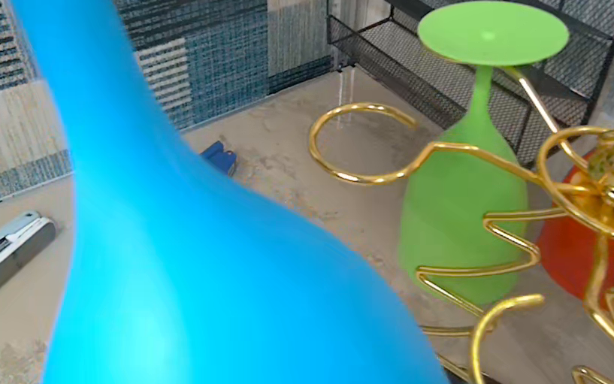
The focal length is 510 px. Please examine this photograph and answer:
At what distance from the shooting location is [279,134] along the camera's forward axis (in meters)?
0.713

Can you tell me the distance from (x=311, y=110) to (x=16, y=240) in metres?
0.421

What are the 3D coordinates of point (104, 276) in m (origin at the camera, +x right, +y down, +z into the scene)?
(-0.026, 0.010, 0.065)

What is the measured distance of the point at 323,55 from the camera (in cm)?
88.7

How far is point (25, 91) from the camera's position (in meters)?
0.613

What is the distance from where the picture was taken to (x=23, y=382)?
457 millimetres

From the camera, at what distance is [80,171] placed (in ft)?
0.211

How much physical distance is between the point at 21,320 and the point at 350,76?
56.4 centimetres

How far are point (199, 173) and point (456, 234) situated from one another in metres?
0.280

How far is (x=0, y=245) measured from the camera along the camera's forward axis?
0.528m

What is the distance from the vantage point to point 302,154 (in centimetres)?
68.3

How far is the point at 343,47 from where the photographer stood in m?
0.719

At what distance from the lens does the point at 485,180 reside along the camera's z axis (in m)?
0.314

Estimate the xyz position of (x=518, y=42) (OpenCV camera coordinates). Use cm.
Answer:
(10.8, -7.3, 26.5)

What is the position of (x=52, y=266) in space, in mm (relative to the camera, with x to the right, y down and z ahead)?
(-278, 74, 542)
